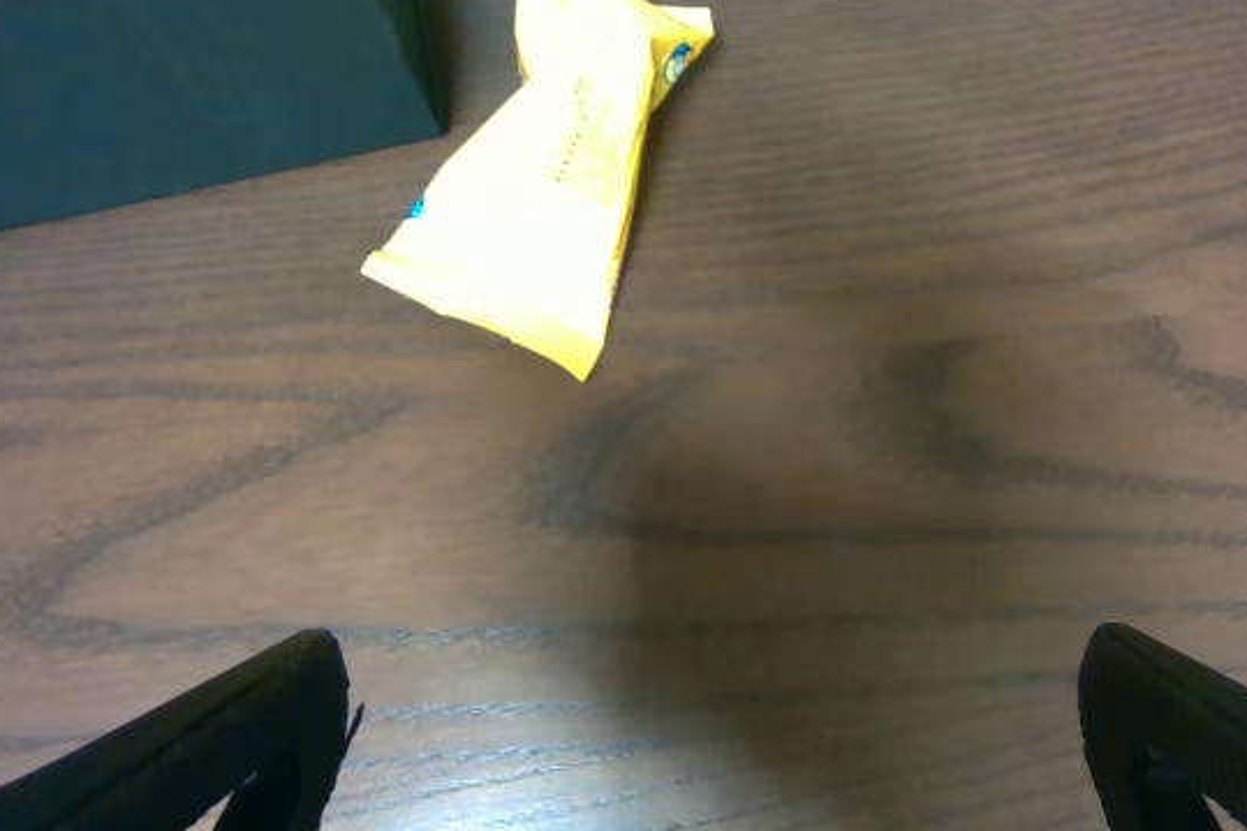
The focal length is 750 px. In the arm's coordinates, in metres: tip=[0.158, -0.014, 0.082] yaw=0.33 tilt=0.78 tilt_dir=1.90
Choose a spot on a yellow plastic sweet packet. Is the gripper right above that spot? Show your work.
Yellow plastic sweet packet: pixel (505, 251)
Spot straight below the gripper: (704, 688)
Error right in the image ≈ -0.054 m
Error up in the image ≈ 0.110 m
Image right, in the arm's axes = (cos(yaw), sin(yaw)) = (cos(0.33), sin(0.33)) = (0.946, 0.324)
Image up, in the arm's axes = (-sin(yaw), cos(yaw)) = (-0.324, 0.946)
Move = error right · image right + error up · image up = -0.054 · (0.946, 0.324) + 0.110 · (-0.324, 0.946) = (-0.087, 0.087) m
New position = tip + move = (0.158, -0.014) + (-0.087, 0.087) = (0.071, 0.073) m
Distance to move = √((-0.087)² + 0.087²) = 0.123 m
Lined up (within 0.02 m)? 0.123 ≥ 0.02, so no
